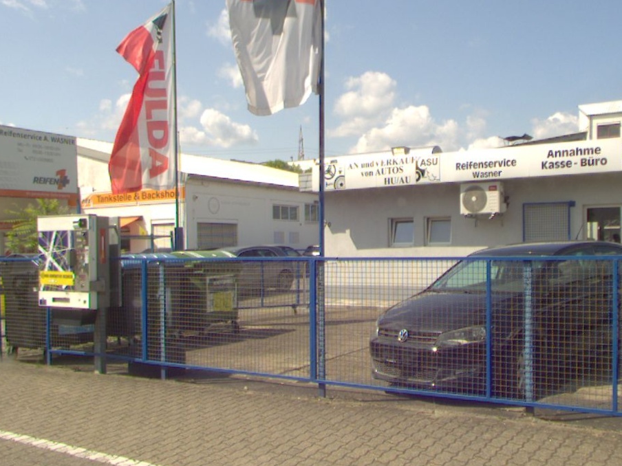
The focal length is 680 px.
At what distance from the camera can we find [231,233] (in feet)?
108

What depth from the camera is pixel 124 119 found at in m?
12.9

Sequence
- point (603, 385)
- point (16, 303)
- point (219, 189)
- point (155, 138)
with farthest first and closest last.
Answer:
point (219, 189) → point (155, 138) → point (16, 303) → point (603, 385)

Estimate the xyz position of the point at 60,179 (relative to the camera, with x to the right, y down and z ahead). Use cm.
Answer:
(-398, -81, 1105)

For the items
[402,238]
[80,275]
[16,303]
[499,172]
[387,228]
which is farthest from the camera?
[402,238]

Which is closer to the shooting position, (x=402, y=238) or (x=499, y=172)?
(x=499, y=172)

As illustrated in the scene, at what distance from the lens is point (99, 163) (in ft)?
111

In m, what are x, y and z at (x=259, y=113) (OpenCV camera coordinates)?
(-0.47, -1.07, 6.36)

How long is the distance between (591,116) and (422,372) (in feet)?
246

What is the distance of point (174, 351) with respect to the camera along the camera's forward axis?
7863 mm

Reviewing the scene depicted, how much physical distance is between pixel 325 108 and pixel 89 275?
10.9ft

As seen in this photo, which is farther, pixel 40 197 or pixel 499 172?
pixel 499 172

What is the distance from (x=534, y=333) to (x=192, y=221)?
2649 centimetres

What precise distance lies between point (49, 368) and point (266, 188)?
88.6 ft

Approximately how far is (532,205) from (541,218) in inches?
13.0

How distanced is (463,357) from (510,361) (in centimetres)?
47

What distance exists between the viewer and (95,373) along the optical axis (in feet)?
26.2

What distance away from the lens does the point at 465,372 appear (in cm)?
605

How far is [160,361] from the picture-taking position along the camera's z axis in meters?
7.52

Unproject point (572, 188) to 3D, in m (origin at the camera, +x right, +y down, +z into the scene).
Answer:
(5.50, -0.89, 13.95)

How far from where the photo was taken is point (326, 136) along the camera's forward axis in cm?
635

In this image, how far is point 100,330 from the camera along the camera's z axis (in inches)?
322

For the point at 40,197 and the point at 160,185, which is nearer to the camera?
the point at 40,197
